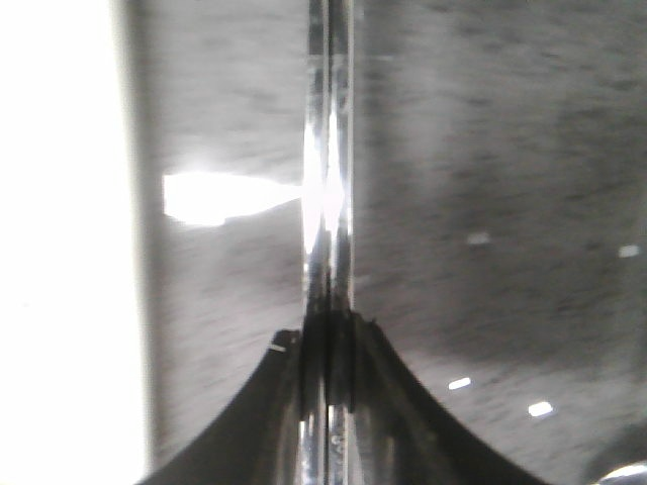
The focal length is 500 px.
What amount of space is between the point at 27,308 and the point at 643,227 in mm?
186

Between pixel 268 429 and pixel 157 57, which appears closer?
pixel 268 429

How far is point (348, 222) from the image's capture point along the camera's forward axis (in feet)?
0.351

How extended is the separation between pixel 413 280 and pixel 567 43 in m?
0.073

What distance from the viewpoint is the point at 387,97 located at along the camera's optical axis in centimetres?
13.3

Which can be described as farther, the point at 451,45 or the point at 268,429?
the point at 451,45

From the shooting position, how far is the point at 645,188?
13.3 centimetres

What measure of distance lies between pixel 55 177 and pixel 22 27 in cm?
4.1

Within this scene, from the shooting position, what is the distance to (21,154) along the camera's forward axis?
0.148 meters

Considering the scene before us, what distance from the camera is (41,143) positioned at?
0.146 metres

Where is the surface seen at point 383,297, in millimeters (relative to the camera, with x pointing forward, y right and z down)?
(149, 19, 20)

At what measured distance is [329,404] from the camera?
0.109 metres

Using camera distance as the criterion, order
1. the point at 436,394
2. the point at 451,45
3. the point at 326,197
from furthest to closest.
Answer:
1. the point at 436,394
2. the point at 451,45
3. the point at 326,197

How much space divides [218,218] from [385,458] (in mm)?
93

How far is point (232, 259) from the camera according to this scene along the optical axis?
0.496 ft

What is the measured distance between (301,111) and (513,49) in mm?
56

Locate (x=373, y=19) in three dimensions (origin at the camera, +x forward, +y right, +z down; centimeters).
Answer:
(12.8, 1.4, -5.4)

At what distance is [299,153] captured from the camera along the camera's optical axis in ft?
0.459

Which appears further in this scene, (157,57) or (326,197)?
(157,57)

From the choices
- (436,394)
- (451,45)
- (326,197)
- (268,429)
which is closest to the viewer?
(268,429)

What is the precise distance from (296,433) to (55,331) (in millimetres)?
109

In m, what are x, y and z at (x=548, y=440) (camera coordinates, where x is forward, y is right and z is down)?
(0.156, 0.071, 0.065)

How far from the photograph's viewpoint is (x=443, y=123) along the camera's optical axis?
0.133 metres
